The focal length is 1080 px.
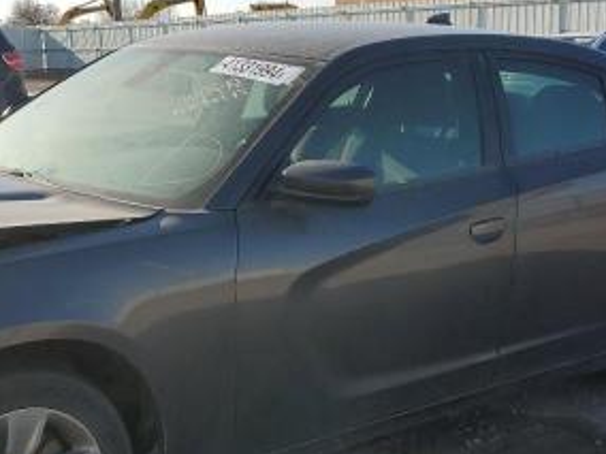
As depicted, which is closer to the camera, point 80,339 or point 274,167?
point 80,339

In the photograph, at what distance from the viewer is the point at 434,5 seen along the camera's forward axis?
94.0ft

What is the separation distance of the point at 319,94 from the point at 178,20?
3292cm

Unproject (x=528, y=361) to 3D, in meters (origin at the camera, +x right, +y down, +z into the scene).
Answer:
(0.90, 0.54, 4.39)

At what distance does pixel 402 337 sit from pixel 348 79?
92 cm

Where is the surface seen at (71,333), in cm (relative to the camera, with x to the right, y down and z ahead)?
(-64, 29, 292)

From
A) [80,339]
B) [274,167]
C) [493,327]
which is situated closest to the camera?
[80,339]

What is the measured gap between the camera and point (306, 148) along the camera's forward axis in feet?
11.9

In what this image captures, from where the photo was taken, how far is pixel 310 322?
3504 millimetres

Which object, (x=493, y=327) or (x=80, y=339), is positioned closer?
(x=80, y=339)

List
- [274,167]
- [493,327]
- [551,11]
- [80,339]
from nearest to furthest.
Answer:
[80,339]
[274,167]
[493,327]
[551,11]

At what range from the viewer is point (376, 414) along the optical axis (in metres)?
3.81

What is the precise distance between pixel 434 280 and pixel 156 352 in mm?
1173

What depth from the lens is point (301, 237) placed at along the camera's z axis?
3488 mm

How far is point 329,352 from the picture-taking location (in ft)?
11.8

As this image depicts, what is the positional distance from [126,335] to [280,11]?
1351 inches

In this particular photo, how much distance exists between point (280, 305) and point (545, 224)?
53.5 inches

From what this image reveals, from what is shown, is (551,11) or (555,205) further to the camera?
(551,11)

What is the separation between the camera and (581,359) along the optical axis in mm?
4680

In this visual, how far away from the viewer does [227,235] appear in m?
3.32

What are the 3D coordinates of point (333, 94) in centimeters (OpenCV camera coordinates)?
(10, -45, 376)

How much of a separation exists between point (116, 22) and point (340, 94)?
33.8m

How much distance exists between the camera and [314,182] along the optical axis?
3378mm
